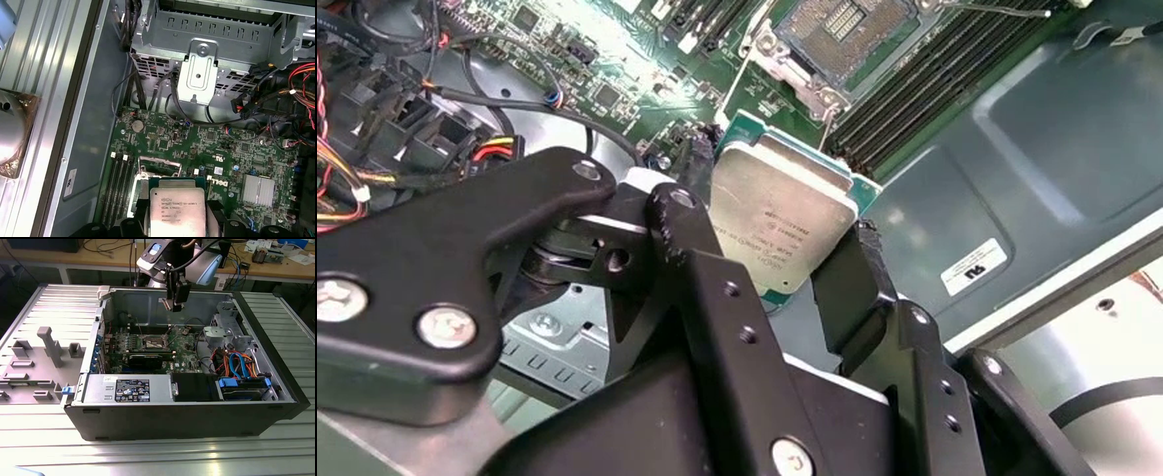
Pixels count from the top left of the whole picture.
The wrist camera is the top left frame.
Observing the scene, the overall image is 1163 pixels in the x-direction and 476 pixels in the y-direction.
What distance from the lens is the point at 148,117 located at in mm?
335

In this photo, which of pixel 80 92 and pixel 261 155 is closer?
pixel 80 92

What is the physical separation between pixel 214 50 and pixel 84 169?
9.12 inches

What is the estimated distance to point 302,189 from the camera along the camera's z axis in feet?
0.928

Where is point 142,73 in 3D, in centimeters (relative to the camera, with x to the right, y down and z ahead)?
(-2.7, -8.4, 34.7)

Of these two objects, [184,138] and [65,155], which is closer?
[65,155]

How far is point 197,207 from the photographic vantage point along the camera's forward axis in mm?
140

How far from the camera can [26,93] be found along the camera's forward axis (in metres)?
0.371

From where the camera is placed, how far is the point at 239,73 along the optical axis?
259mm

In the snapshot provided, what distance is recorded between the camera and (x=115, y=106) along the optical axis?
0.327 metres

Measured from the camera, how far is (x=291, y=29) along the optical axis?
0.678ft

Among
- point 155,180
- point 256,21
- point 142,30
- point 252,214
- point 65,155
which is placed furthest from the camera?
point 252,214

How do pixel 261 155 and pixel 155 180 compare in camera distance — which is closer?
pixel 155 180

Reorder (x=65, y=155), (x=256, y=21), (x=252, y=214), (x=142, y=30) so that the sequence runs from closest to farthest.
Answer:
(x=65, y=155) < (x=142, y=30) < (x=256, y=21) < (x=252, y=214)

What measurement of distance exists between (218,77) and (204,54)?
47mm

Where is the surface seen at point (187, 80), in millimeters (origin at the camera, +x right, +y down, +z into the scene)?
(39, -53, 255)

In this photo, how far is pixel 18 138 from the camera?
13.77 inches

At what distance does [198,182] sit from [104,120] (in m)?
0.183

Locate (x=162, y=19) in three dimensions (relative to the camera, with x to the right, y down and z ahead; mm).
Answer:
(6, -139, 267)

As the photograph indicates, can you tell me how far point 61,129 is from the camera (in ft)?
0.615

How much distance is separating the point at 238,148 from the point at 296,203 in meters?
0.117

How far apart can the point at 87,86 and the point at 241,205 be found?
0.288m

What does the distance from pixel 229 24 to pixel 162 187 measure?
23.2 centimetres
